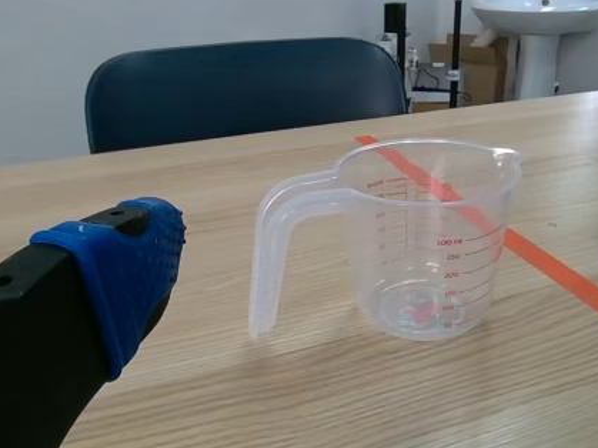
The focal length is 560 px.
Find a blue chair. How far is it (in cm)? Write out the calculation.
Pixel: (241, 86)
Endpoints: (84, 106), (400, 66)
Span in pixels = √((400 - 84)² + (106 - 66)²) = 319 px
Actual span ≈ 43.6 cm
Distance = focal length · actual span / span in pixels = 560 · 43.6 / 319 = 76.5 cm
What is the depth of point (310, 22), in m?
1.674
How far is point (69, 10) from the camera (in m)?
1.136
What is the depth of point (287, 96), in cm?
77.6
